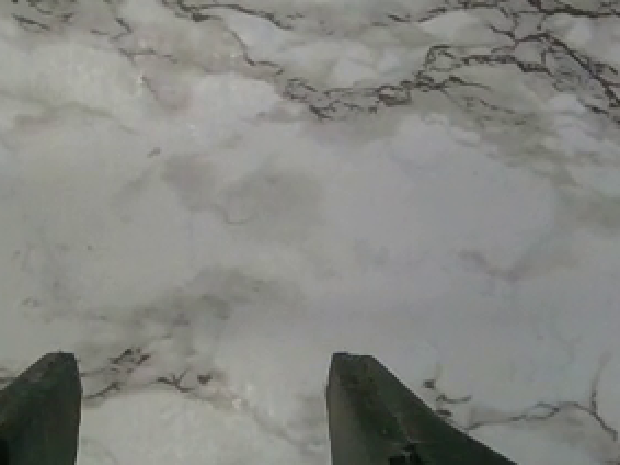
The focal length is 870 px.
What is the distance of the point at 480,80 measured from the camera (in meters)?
0.248

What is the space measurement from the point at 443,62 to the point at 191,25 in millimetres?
71

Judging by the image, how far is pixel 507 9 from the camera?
9.74 inches

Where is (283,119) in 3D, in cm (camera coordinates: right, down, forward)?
(-0.7, -3.0, 23.6)

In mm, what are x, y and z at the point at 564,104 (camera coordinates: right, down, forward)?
(72, -36, 254)

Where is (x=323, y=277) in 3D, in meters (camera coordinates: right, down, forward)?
(0.003, 0.013, 0.243)

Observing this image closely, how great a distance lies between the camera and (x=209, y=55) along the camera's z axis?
23.0 centimetres

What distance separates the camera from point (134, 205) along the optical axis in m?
0.229

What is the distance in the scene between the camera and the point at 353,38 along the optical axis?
238 mm

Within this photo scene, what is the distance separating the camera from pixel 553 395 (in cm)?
26.3

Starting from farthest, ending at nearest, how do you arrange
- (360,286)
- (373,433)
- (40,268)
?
(360,286) > (40,268) > (373,433)

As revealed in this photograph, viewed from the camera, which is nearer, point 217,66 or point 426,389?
point 217,66

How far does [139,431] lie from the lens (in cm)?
23.5

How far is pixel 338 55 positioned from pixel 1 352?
0.121 m

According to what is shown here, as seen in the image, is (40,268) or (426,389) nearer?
(40,268)

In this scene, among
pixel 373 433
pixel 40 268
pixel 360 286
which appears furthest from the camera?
pixel 360 286

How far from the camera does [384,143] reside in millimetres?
243

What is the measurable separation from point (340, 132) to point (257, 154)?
0.024 metres

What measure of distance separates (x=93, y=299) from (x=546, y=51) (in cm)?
14.5

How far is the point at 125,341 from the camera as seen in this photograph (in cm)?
23.2

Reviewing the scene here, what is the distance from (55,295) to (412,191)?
0.337 ft

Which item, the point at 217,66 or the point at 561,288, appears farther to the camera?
the point at 561,288

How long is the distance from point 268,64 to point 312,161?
29 mm
